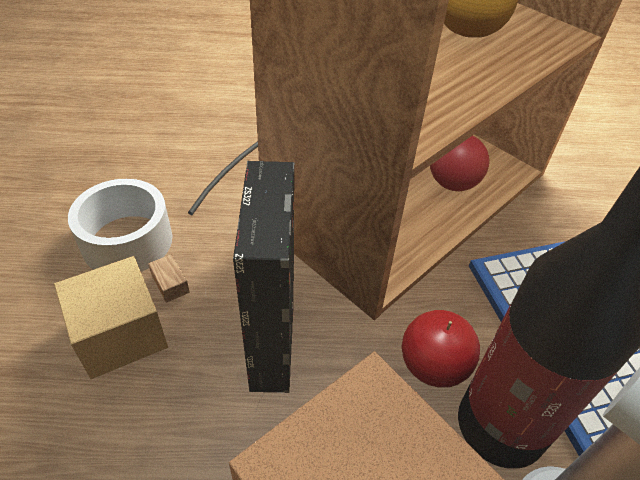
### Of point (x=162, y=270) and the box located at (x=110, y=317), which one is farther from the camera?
point (x=162, y=270)

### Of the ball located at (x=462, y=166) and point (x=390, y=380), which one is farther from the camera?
the ball located at (x=462, y=166)

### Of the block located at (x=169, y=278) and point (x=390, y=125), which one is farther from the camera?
the block located at (x=169, y=278)

